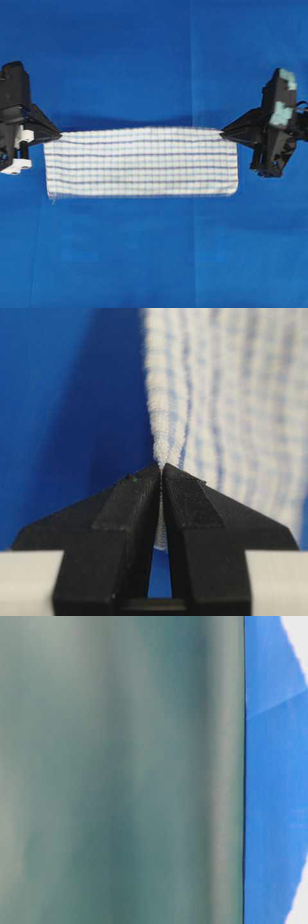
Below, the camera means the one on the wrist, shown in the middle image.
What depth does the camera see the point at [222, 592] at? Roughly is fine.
About 7 centimeters from the camera.
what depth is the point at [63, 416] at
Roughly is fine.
24 centimeters or so.
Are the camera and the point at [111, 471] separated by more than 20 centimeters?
yes
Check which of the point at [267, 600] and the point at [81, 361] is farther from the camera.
The point at [81, 361], I'd say.
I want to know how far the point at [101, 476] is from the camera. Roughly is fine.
Roughly 24 centimeters from the viewpoint.
